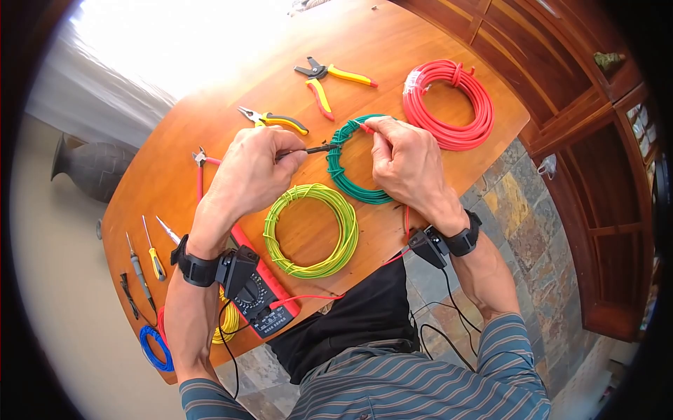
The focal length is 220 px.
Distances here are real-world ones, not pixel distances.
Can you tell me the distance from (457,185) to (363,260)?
0.625ft

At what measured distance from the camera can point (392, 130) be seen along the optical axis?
0.757 feet

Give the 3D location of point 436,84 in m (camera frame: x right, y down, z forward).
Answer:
(0.182, -0.233, 0.325)

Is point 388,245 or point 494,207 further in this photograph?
point 494,207

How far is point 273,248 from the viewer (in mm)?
303

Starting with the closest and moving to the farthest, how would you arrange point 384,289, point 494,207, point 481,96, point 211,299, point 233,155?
point 233,155 → point 211,299 → point 481,96 → point 384,289 → point 494,207

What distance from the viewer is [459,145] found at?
0.30 metres

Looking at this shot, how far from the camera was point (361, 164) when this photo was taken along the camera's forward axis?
327 mm

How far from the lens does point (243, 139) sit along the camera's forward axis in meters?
0.20

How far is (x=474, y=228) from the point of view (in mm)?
234

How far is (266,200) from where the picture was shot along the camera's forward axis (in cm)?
20.9

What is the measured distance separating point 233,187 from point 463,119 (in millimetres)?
375

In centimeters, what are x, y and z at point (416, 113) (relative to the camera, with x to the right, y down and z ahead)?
(11.9, -14.9, 29.8)

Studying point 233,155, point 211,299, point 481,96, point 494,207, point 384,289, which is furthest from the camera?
point 494,207

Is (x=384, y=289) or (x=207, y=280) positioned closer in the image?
(x=207, y=280)

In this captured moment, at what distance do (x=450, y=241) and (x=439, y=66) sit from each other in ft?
0.99

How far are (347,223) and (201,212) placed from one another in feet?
0.62

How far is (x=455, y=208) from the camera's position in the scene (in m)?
0.23

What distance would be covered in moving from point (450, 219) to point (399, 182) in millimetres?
76

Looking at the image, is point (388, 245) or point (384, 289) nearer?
point (388, 245)

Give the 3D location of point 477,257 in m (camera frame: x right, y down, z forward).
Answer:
(0.181, 0.065, 0.235)

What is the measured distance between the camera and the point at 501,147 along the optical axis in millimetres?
306

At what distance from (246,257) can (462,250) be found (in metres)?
0.26
